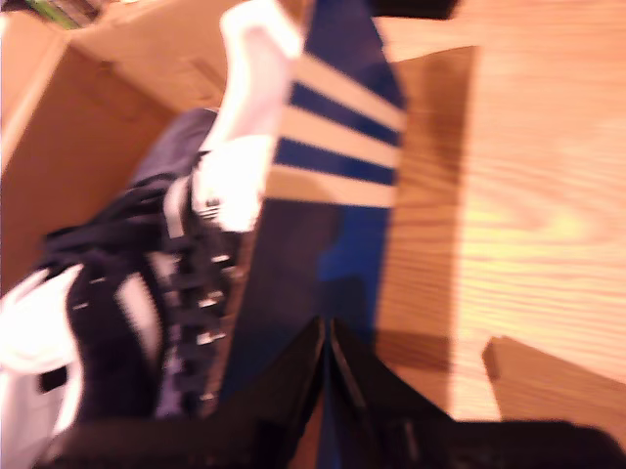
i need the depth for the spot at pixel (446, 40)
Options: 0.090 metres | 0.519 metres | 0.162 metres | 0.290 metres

0.290 metres

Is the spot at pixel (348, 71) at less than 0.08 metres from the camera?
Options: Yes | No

No

